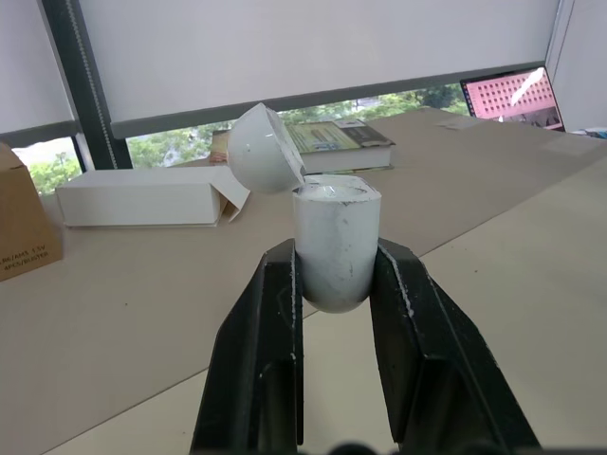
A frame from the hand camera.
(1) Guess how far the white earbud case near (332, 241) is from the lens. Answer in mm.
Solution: 79
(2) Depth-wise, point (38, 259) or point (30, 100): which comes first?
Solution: point (38, 259)
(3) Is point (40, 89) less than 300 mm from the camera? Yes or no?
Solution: No
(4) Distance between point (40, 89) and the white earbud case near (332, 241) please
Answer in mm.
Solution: 708
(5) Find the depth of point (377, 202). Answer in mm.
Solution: 82
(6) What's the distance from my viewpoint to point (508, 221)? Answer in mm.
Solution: 346
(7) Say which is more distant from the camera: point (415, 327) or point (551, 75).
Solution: point (551, 75)
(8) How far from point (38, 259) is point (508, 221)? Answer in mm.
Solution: 431
